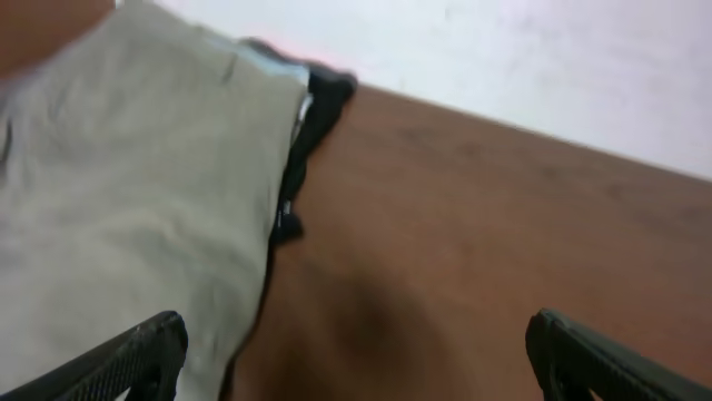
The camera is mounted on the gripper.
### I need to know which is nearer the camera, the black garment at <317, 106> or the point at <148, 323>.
The point at <148, 323>.

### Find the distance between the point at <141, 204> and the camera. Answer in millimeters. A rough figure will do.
304 millimeters.

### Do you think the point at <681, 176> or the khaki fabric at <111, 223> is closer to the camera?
The khaki fabric at <111, 223>.

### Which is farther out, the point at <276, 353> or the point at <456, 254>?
The point at <456, 254>.

